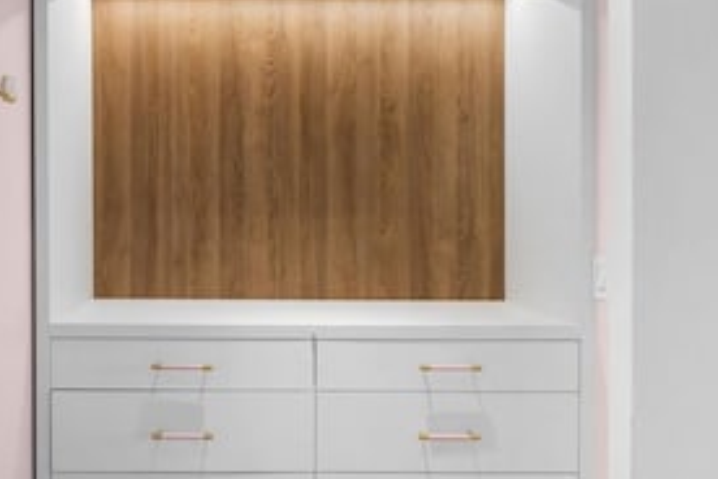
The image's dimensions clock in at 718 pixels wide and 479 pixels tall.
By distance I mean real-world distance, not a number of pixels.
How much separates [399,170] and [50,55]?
1.30 m

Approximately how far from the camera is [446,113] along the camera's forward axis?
342 cm

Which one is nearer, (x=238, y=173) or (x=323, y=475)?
(x=323, y=475)

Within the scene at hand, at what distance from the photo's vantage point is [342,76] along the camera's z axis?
336 cm

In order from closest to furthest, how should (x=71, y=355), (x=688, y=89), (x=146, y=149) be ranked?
(x=688, y=89) → (x=71, y=355) → (x=146, y=149)

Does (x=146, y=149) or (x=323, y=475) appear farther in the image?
(x=146, y=149)

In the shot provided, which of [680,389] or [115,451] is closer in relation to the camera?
[680,389]

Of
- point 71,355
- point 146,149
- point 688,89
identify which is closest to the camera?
point 688,89

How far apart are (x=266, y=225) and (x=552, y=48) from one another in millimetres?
1113

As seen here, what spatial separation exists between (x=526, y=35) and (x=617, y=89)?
2522 millimetres

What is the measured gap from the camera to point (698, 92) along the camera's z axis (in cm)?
72

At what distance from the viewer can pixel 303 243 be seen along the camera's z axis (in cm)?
338

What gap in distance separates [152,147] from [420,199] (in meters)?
0.95

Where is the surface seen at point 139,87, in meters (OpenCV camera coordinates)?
(-0.77, -0.53, 3.28)

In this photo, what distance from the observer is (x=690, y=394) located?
2.39ft

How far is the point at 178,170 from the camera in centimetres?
332

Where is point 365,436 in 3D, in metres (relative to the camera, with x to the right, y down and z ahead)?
(0.01, 0.54, 2.71)

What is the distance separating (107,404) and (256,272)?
2.90ft

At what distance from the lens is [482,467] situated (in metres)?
2.75

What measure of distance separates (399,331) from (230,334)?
0.47 m

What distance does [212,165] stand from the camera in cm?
333

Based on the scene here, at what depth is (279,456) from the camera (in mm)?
2691

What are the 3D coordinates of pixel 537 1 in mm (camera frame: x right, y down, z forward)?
(545, -745, 3091)
